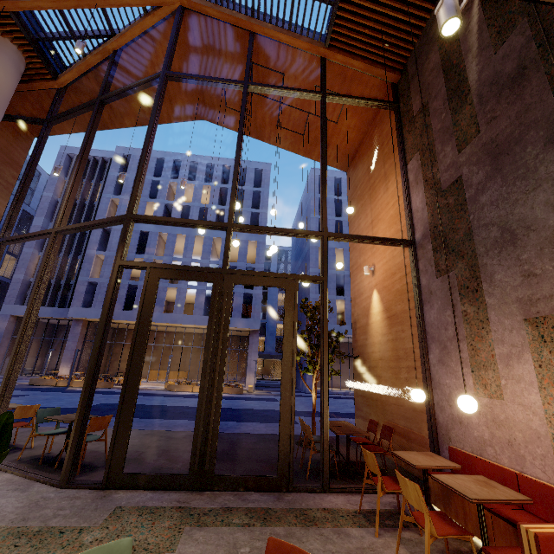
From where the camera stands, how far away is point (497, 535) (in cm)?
309

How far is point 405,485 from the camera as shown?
113 inches

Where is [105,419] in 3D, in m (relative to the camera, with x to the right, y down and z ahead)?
(-3.21, 2.66, 5.17)

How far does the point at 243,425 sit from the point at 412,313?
8481 millimetres

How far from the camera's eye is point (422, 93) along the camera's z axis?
619 centimetres

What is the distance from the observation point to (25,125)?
9898 mm

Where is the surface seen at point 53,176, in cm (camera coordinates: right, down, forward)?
(-2653, -1196, 3284)

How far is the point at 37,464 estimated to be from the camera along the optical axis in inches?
196

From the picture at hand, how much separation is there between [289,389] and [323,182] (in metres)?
4.43

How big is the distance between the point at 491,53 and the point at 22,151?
13677mm

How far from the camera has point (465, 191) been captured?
4668 mm

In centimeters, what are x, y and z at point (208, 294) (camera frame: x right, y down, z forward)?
(-776, 200, 3122)

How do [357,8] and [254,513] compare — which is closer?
[254,513]

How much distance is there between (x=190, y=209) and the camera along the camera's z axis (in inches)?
1308

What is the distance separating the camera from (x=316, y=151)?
10930 millimetres

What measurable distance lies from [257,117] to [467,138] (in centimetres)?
783

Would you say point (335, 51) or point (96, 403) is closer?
point (335, 51)

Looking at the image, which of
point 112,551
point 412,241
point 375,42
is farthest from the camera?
point 375,42

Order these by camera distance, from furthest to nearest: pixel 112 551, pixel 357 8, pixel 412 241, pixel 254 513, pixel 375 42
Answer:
pixel 375 42 → pixel 357 8 → pixel 412 241 → pixel 254 513 → pixel 112 551

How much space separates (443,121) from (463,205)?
1948mm

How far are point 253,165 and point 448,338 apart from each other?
112ft

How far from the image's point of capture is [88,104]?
7699 mm
